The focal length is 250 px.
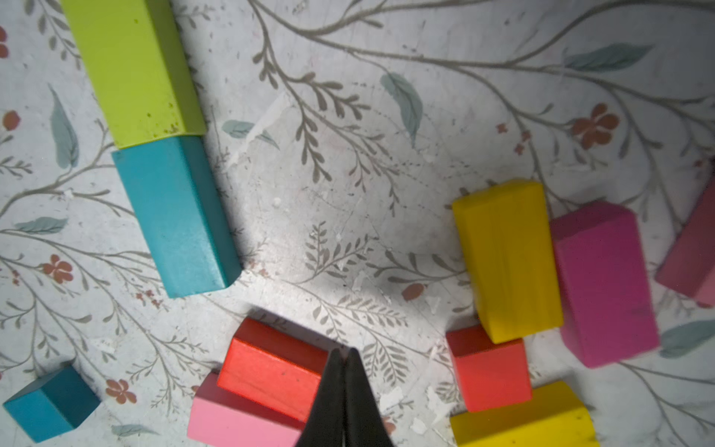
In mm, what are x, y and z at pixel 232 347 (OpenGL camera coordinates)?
(-52, -55, -115)

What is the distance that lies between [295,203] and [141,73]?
69 millimetres

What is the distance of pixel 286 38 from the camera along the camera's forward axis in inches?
3.75

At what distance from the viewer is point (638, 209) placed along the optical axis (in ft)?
0.340

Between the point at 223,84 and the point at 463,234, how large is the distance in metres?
0.111

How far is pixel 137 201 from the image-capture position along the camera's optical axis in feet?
0.325

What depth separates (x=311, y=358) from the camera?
122 mm

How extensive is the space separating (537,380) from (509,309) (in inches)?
2.27

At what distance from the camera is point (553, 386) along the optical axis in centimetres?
12.4

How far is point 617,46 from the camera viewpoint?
90 millimetres

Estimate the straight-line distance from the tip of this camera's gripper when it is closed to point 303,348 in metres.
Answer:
0.038

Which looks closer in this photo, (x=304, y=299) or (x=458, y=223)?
(x=458, y=223)

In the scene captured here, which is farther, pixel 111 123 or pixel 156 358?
pixel 156 358

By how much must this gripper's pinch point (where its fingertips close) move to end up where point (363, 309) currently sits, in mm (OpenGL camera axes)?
(8, 9, -28)

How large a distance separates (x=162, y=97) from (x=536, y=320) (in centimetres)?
16.5

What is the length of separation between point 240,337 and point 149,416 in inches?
3.83

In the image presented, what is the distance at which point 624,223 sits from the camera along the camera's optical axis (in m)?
0.091

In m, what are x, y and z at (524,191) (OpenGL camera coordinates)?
(0.065, 0.009, -0.091)

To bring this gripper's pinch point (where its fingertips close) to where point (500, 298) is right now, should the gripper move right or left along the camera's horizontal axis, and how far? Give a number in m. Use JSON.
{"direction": "right", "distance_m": 0.062}

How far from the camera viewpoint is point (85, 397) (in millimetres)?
143

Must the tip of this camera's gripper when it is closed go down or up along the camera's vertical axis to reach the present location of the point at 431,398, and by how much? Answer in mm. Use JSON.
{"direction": "down", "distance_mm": 39}

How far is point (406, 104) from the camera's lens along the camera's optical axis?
9.9 centimetres

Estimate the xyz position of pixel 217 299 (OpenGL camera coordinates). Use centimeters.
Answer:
(-6.5, -3.8, -12.6)

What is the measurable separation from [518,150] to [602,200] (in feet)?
0.137
